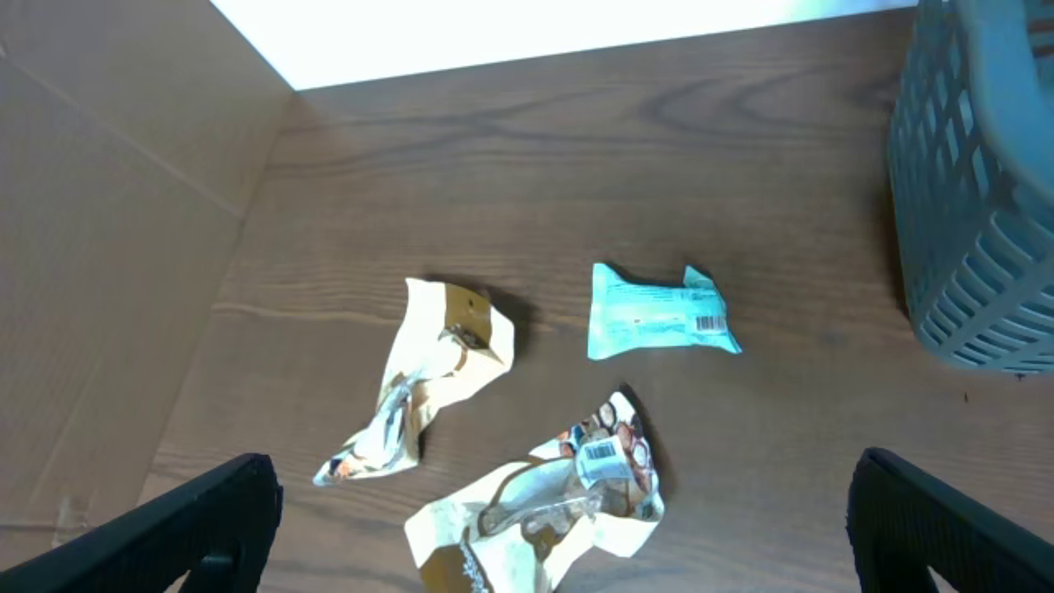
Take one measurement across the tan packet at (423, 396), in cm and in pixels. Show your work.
Real span ≈ 17.7 cm
Endpoints: (388, 473), (473, 292)
Span in the image = √((473 - 388)² + (473 - 292)²) = 200 px
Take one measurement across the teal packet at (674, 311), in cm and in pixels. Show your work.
Real span ≈ 11.0 cm
Endpoints: (592, 311), (725, 311)
Span in the image = 725 - 592 = 133 px
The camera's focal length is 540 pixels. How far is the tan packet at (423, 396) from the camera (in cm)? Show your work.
Depth = focal length · real span / span in the image = 540 · 17.7 / 200 = 47.8 cm
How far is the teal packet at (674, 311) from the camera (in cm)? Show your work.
Depth = focal length · real span / span in the image = 540 · 11.0 / 133 = 44.7 cm
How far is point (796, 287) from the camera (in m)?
0.451
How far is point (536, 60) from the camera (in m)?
0.653
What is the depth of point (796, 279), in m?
0.454
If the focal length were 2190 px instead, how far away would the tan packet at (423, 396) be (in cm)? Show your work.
Depth = focal length · real span / span in the image = 2190 · 17.7 / 200 = 193.8 cm
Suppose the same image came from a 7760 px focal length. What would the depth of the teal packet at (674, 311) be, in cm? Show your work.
Depth = focal length · real span / span in the image = 7760 · 11.0 / 133 = 641.8 cm
